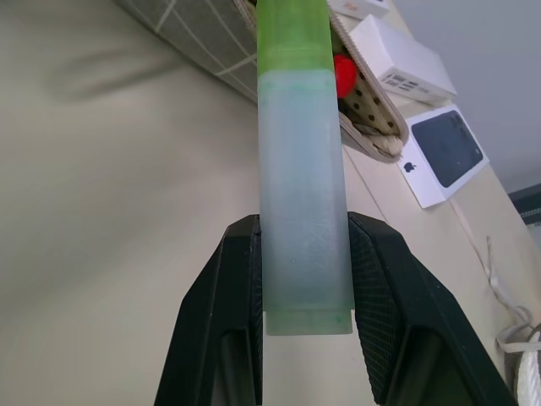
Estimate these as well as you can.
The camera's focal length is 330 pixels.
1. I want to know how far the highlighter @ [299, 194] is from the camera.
Estimated at 8.8 cm.
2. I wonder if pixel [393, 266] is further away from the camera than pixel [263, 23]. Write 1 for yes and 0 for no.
0
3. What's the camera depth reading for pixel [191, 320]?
The camera is 6.1 cm from pixel [191, 320].
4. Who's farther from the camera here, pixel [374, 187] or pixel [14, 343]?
Pixel [374, 187] is the farther one.
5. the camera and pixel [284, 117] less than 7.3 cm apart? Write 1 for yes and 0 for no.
0
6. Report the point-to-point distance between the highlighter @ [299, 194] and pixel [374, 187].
Just about 25.3 cm.
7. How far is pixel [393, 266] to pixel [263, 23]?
8.2 cm or so.
